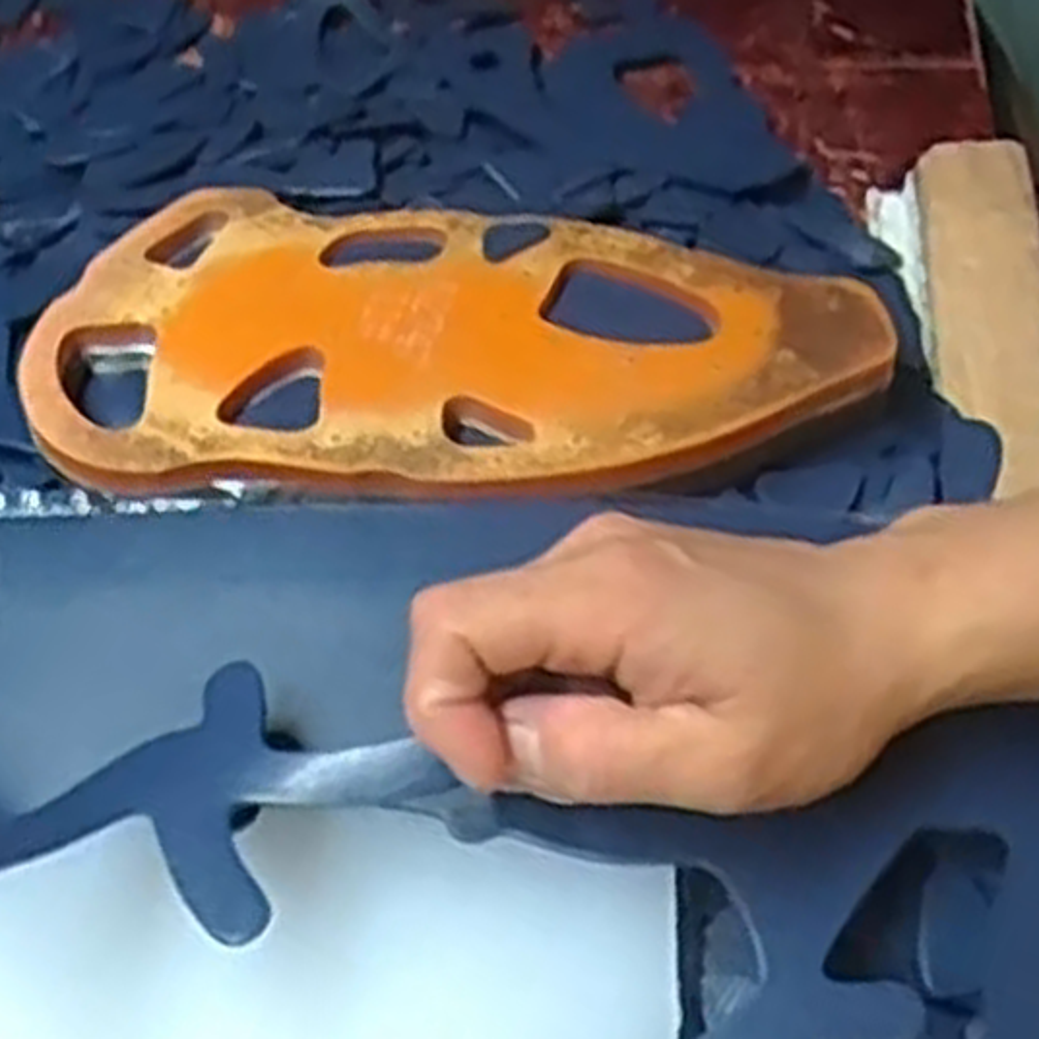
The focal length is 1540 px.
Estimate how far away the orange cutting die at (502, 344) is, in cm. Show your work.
Edges: (20, 344), (895, 360)
Real span ≈ 24.5 cm
Span in the image = √((895 - 20)² + (360 - 344)²) = 875 px
Distance = focal length × real span / span in the image = 1540 × 24.5 / 875 = 43.1 cm
